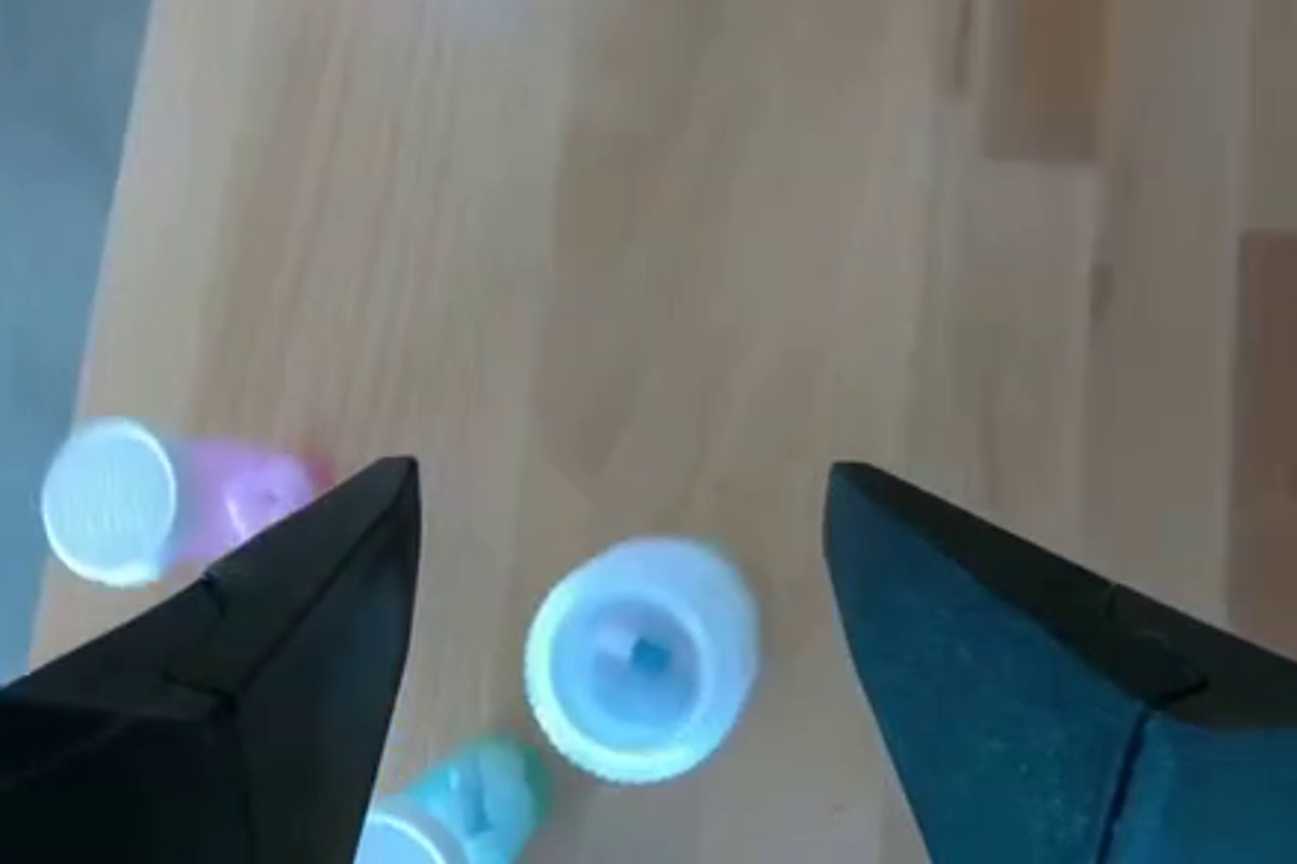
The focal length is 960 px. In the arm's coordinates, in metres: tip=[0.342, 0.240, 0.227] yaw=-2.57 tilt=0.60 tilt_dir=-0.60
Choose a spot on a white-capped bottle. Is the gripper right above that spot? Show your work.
White-capped bottle: pixel (635, 659)
Going straight down, the gripper lands at: (722, 520)
Gap right in the picture ~ -0.008 m
Gap up in the picture ~ -0.020 m
Picture right, in the arm's axes = (cos(yaw), sin(yaw)) = (cos(-2.57), sin(-2.57)) = (-0.841, -0.541)
Picture up, in the arm's axes = (-sin(yaw), cos(yaw)) = (0.541, -0.841)
Move = gap right * picture right + gap up * picture up = -0.008 * (-0.841, -0.541) + (-0.020) * (0.541, -0.841) = (-0.004, 0.021) m
New position = tip + move = (0.342, 0.240) + (-0.004, 0.021) = (0.338, 0.261) m
Length of the move = sqrt((-0.004)**2 + 0.021**2) = 0.021 m
Lined up (within 0.02 m)? 0.021 >= 0.02, so no
